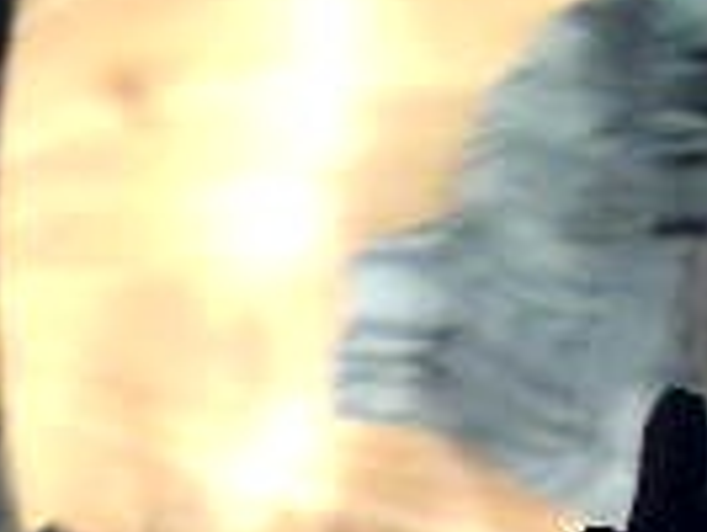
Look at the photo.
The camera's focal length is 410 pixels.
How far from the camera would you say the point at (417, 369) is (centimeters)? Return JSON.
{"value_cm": 30.7}
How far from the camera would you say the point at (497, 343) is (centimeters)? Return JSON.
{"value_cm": 29.3}
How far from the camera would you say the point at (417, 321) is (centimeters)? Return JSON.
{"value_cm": 31.0}
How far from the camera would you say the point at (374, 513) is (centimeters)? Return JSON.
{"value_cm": 30.8}
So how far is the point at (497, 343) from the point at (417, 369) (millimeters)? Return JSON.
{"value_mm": 61}
